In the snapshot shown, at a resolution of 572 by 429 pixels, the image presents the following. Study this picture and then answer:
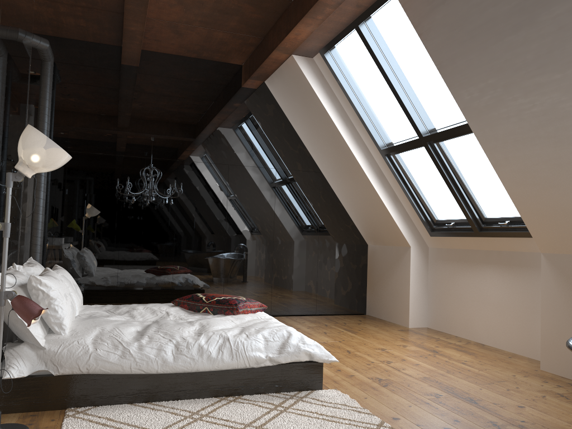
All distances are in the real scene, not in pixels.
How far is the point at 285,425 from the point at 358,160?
3813 mm

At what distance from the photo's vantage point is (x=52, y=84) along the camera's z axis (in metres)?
5.71

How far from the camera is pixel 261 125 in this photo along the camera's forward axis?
22.1ft

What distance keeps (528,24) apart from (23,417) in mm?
3814

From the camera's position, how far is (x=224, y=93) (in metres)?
6.58

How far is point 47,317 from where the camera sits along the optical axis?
3006 mm

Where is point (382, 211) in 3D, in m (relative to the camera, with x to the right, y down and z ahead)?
(1.21, -0.03, 6.24)

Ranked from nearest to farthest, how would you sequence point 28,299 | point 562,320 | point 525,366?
1. point 28,299
2. point 562,320
3. point 525,366

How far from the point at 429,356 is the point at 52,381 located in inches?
127

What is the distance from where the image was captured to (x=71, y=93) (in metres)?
5.95

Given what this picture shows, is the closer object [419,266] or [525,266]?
[525,266]

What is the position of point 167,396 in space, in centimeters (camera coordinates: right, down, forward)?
(-74, 114, 309)

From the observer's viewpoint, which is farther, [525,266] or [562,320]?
[525,266]

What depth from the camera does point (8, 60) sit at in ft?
13.1

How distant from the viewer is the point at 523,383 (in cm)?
380

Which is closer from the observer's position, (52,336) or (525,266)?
(52,336)

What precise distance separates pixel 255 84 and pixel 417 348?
384 cm

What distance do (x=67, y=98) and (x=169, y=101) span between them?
120cm

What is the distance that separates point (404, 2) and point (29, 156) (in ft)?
9.67

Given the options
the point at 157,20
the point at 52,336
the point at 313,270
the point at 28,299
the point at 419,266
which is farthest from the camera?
the point at 313,270

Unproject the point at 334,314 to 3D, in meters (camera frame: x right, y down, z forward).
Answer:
(0.68, 1.41, 6.99)

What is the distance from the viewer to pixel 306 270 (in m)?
6.87

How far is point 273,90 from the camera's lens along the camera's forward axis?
669 cm
